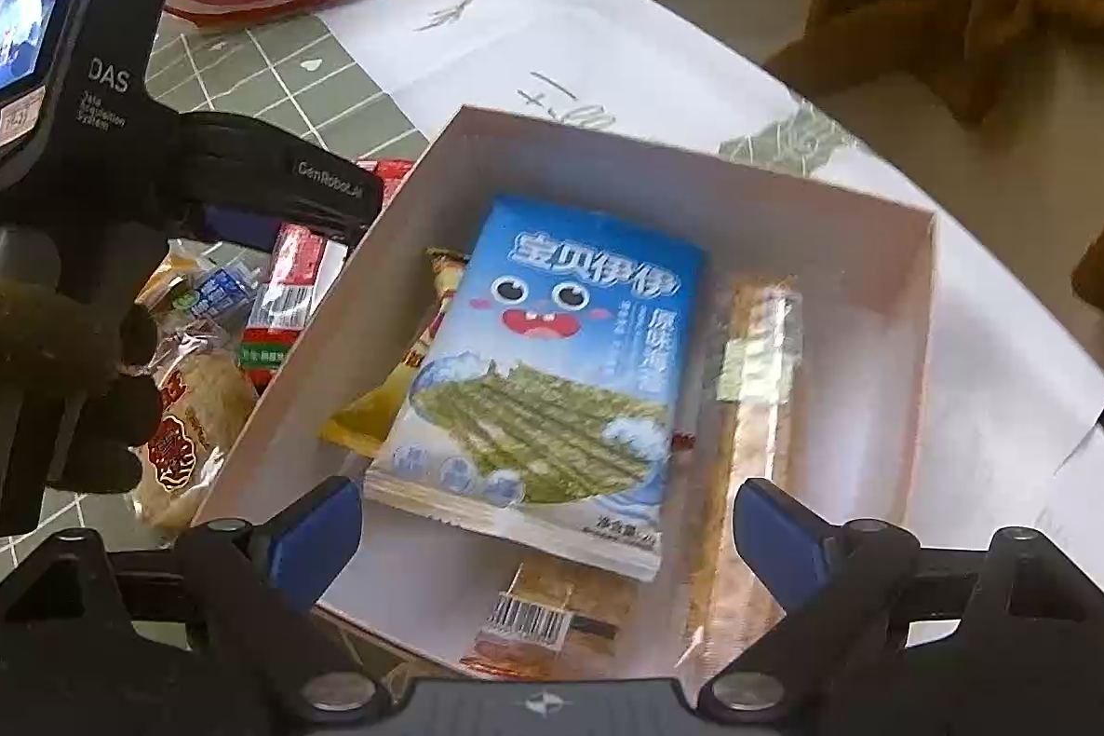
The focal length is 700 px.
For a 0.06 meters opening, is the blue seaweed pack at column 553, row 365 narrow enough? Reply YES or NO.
NO

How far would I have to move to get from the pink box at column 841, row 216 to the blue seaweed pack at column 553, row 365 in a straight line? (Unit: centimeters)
12.1 centimeters

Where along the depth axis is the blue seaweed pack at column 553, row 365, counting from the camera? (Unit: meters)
0.229 meters

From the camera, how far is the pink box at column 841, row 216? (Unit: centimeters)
24.1 centimeters

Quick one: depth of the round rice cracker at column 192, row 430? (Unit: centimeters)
25.7 centimeters

